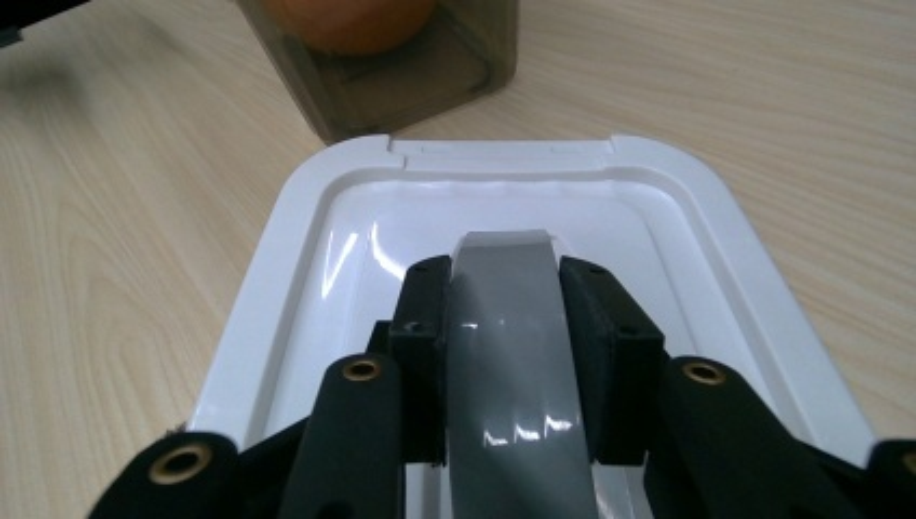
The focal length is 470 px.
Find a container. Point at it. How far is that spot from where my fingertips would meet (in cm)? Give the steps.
Where the fingertips would meet: pixel (494, 295), depth ≈ 11.2 cm
Container: pixel (368, 87), depth ≈ 23.6 cm
Forward = object depth - fingertip depth = 23.6 - 11.2 = 12.4 cm
Right of the fingertips ≈ -5.4 cm
Down from the fingertips ≈ -9.6 cm
Distance = √(forward² + right² + down²) = √(12.4² + (-5.4)² + (-9.6)²) = 16.6 cm
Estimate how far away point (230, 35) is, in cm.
39.0
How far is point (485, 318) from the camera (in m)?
0.083
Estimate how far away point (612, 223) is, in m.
0.160
